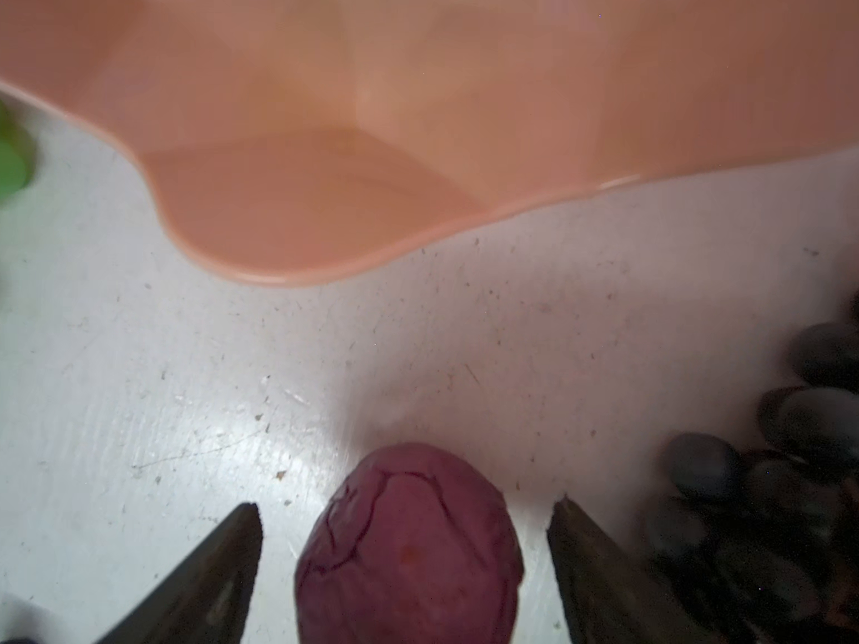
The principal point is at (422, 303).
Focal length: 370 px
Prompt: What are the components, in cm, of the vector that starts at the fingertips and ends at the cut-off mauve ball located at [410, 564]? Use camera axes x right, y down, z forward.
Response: [0.2, 0.0, -1.5]

